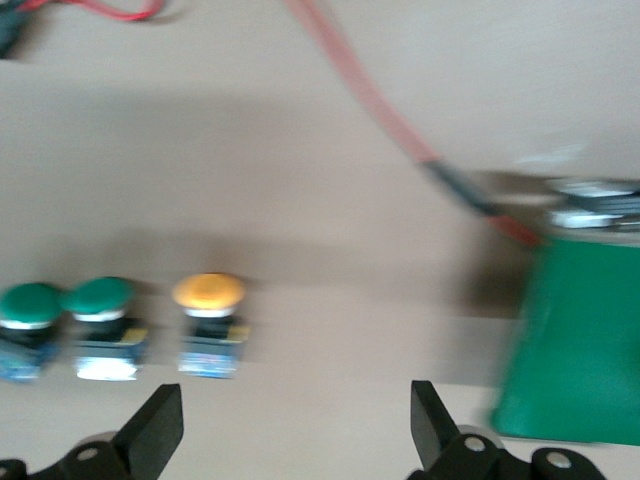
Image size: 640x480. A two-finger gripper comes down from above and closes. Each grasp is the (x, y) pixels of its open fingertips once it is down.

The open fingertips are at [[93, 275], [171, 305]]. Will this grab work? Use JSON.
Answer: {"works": false, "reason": "slips"}

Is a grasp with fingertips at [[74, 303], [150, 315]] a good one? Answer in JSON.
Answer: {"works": true}

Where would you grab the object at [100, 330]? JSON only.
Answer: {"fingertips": [[81, 327], [155, 352]]}

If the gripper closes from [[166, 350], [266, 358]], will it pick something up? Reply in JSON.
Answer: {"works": true}

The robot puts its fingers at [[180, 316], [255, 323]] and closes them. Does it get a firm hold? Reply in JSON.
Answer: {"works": true}

